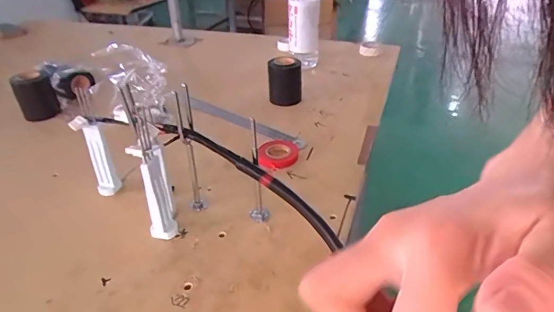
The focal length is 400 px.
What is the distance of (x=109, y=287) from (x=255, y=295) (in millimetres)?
147

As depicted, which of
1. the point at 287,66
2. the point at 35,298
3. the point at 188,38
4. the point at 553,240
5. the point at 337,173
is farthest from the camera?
the point at 188,38

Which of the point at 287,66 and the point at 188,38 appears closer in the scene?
the point at 287,66

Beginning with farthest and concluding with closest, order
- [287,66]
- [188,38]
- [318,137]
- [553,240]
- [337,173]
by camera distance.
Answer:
[188,38]
[287,66]
[318,137]
[337,173]
[553,240]

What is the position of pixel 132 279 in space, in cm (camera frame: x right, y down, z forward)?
(-14.7, 12.5, 40.9)

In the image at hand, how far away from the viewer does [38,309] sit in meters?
0.386

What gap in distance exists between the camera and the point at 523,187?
178 mm

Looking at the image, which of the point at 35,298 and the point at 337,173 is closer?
the point at 35,298

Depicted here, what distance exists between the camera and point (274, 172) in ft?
1.822

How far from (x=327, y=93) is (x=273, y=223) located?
381 millimetres

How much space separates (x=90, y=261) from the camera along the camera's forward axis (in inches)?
16.78

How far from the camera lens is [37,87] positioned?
29.26 inches

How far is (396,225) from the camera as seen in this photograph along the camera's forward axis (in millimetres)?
180

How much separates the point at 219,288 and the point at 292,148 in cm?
25.5

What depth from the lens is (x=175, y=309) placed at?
1.239 ft

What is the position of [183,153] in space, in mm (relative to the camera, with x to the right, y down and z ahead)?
(-124, -3, 532)

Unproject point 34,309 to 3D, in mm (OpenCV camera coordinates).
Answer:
(-231, 146, 385)

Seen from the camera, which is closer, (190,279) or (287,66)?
(190,279)

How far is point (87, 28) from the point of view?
143.8 cm

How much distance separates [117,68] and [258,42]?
0.465 meters

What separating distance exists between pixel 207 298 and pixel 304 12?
623 mm

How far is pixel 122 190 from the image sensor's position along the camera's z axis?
1.767 feet

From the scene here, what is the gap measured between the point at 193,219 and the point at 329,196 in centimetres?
16.8
